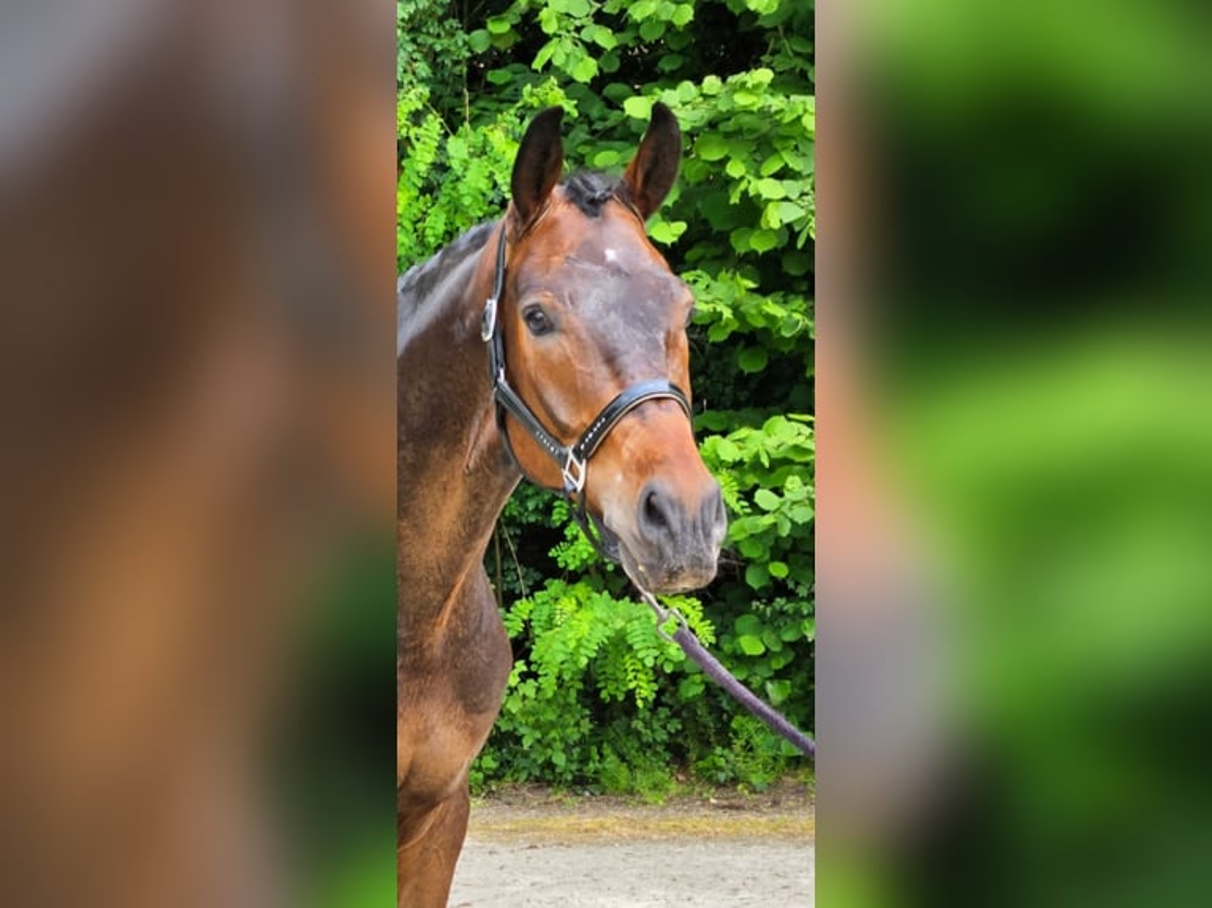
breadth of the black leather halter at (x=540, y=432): 0.23 m.
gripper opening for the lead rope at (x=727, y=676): 0.02 m.
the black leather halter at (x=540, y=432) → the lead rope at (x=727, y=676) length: 0.42 m.
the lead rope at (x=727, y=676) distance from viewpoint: 2.71 m.
